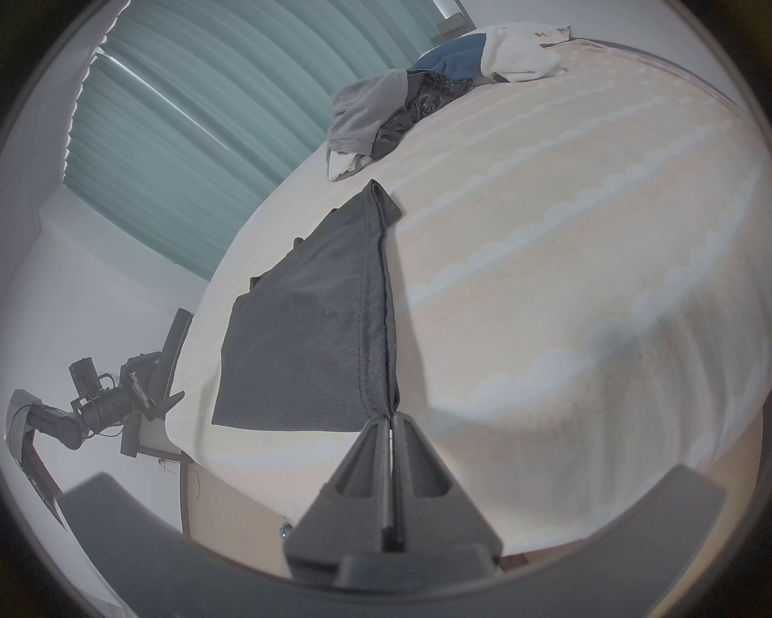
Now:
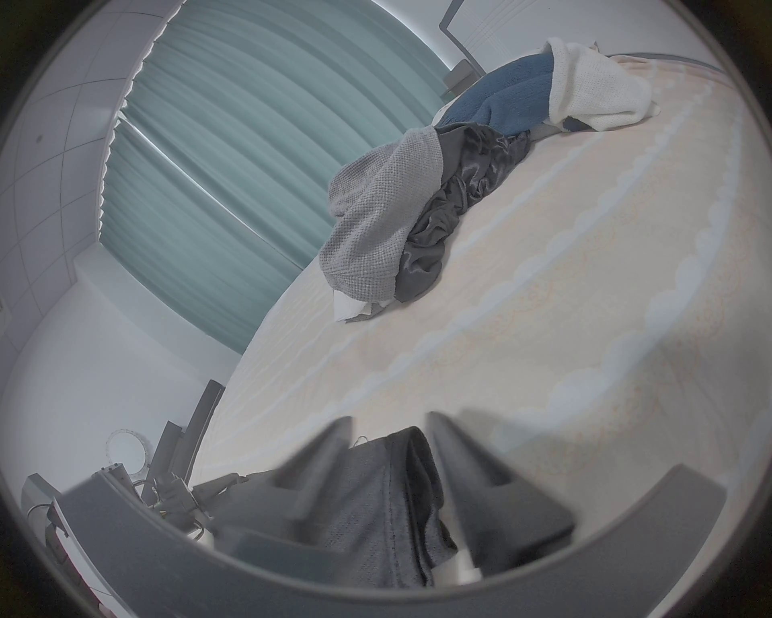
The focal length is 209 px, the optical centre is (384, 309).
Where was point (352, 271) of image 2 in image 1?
[350, 136]
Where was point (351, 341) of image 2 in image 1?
[340, 186]
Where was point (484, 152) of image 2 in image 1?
[436, 88]
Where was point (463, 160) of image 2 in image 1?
[421, 91]
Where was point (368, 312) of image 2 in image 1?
[353, 167]
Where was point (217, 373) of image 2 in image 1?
[186, 301]
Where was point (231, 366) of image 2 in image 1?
[201, 294]
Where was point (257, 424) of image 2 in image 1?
[256, 271]
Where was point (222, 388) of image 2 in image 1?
[193, 315]
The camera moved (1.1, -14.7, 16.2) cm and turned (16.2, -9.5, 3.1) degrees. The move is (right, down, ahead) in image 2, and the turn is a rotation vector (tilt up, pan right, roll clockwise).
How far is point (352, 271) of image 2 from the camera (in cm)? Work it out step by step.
Same point in image 1: (350, 136)
Lens distortion: too large to triangulate
Depth ≈ 17.0 cm
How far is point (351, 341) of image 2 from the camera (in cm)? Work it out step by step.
Same point in image 1: (340, 186)
Lens distortion: too large to triangulate
Depth ≈ 23.0 cm
